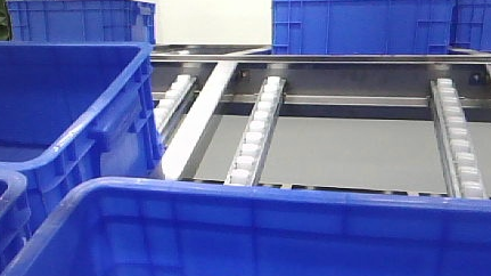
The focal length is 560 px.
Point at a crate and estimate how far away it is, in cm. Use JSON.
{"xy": [377, 18], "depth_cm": 120.8}
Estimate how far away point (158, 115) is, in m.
0.896
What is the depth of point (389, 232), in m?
0.400
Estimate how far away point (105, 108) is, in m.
0.568
